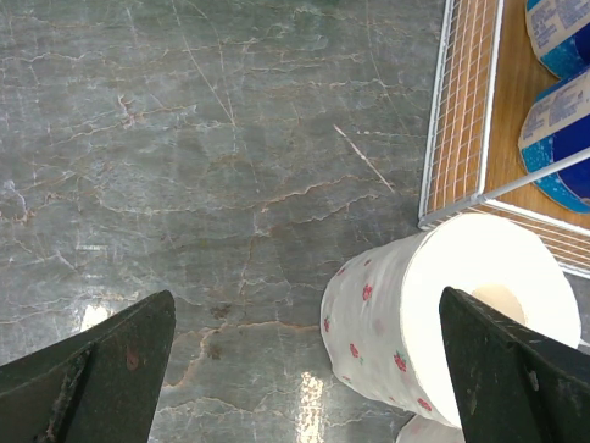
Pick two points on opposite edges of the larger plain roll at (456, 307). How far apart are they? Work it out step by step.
True size ~ 14.8 cm
Edge pixels: (345, 382), (546, 248)
Size in pixels = sqrt((546 - 345)**2 + (382 - 248)**2) = 242 px
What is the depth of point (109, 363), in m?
0.105
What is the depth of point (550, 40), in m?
0.392
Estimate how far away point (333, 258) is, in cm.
34.3
